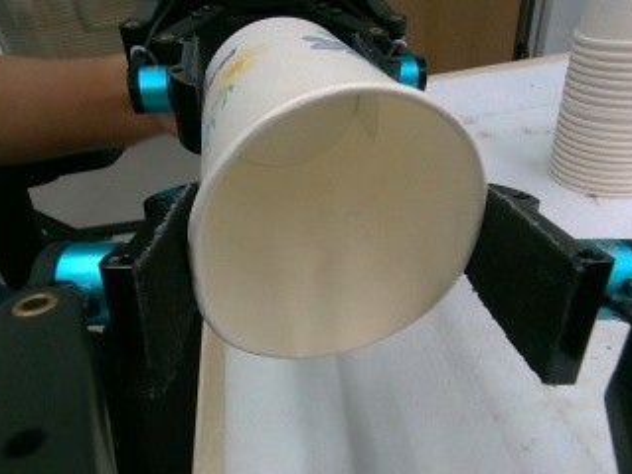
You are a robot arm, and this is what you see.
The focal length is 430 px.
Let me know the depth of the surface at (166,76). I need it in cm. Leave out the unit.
13.3
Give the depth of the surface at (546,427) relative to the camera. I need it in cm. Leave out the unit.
17.7
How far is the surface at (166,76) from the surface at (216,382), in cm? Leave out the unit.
14.7
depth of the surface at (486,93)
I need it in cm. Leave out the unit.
49.6
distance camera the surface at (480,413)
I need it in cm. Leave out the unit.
18.5
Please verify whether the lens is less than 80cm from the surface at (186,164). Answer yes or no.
No.
